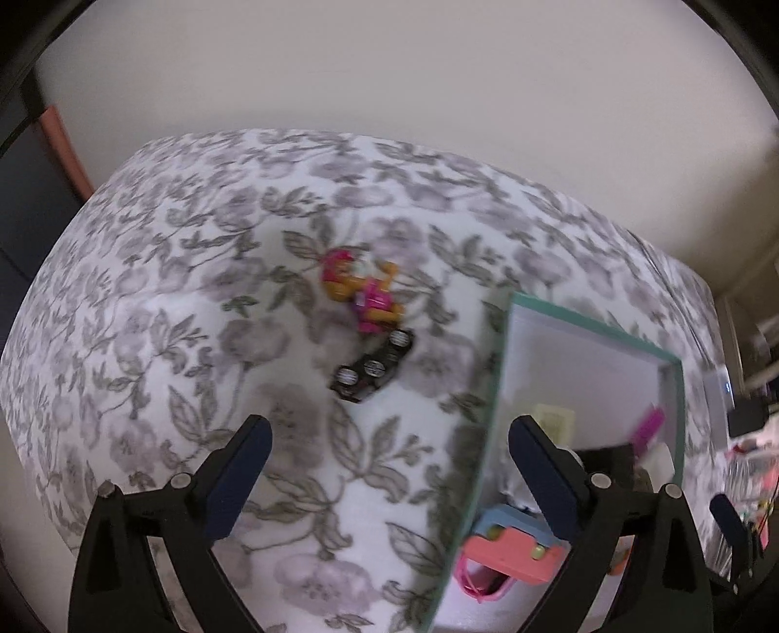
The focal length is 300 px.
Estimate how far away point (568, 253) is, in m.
0.29
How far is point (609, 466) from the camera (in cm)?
15.0
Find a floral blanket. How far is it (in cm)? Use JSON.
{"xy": [176, 313], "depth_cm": 24.6}
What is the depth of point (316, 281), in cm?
26.4
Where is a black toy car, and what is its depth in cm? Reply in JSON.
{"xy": [355, 381], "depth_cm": 19.6}
